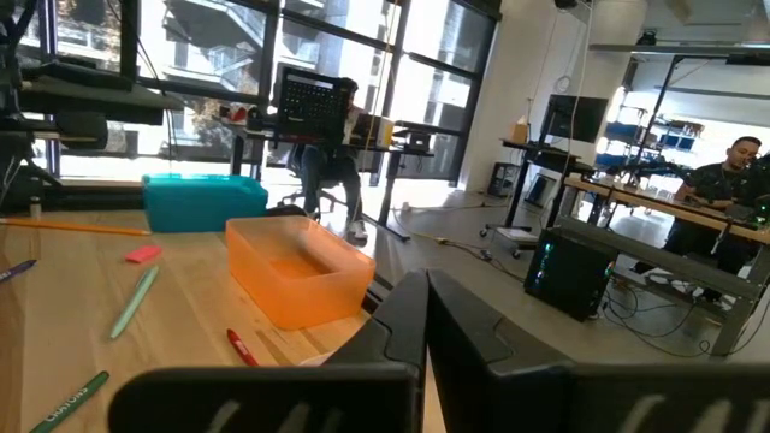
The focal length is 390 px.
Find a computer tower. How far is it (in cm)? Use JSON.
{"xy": [573, 265], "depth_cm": 260.8}
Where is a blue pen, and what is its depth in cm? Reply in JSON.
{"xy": [25, 265], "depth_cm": 43.7}
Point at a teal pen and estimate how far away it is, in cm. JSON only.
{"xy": [146, 282], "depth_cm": 45.1}
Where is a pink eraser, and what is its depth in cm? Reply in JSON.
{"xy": [142, 254], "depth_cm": 51.4}
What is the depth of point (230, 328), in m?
0.400
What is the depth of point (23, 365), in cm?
30.9
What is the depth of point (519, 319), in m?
2.422
